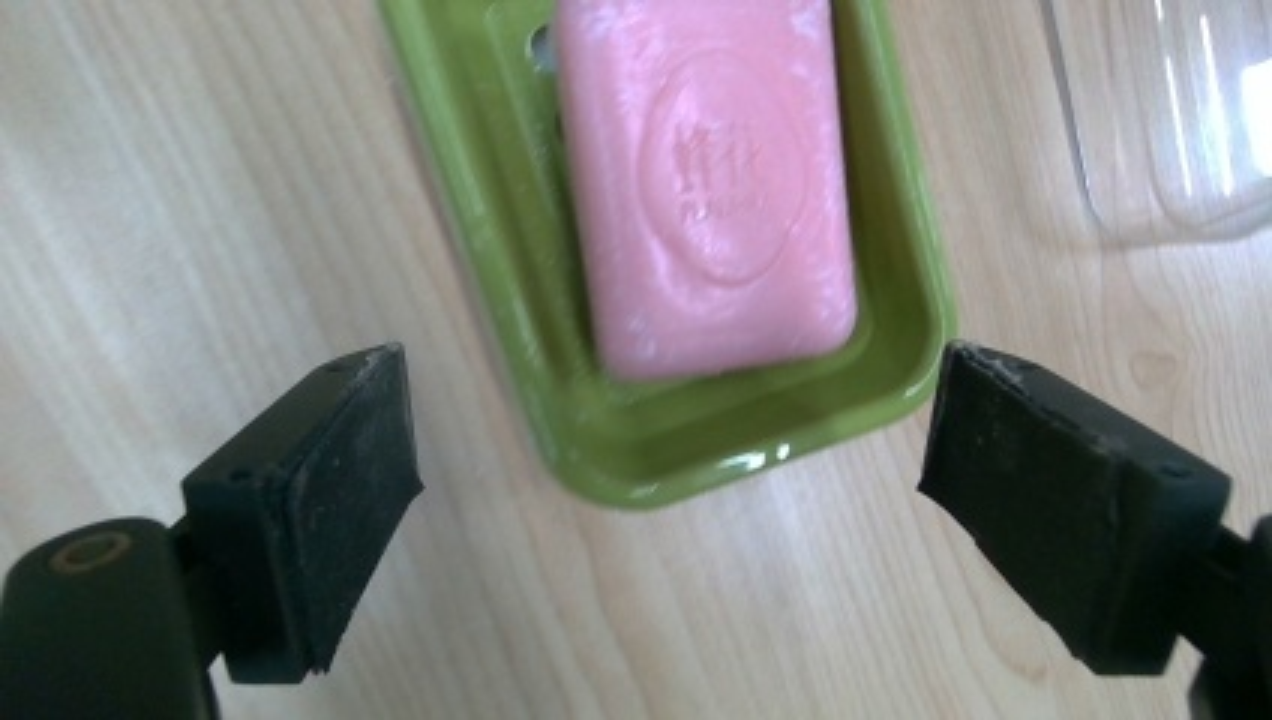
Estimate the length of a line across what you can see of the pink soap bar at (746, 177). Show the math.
True size ≈ 5.0 cm
Edges: (573, 192), (842, 169)
Size in the image = sqrt((842 - 573)^2 + (192 - 169)^2) = 270 px
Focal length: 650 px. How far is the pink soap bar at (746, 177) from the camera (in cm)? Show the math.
Distance from the camera = focal length * true size / size in the image = 650 * 5.0 / 270 = 12.0 cm
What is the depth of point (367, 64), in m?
0.147
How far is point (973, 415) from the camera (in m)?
0.086
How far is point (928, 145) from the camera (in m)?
0.166
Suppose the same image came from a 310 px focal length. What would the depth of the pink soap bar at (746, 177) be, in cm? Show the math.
Distance from the camera = focal length * true size / size in the image = 310 * 5.0 / 270 = 5.7 cm
